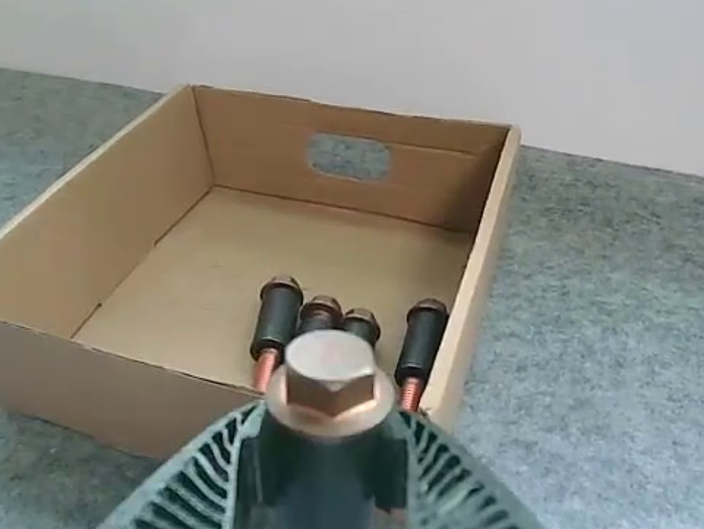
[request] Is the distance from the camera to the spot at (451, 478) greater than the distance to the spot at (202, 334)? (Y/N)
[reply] N
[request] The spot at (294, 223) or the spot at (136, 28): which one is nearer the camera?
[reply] spot at (294, 223)
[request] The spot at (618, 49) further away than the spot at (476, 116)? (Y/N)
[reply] N
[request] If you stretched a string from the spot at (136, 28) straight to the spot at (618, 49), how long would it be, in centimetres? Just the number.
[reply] 33.0
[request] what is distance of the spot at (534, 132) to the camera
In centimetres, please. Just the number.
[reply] 42.8
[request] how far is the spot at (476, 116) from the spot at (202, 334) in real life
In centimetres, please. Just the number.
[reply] 23.1
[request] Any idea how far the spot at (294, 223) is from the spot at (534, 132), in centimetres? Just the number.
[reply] 16.8
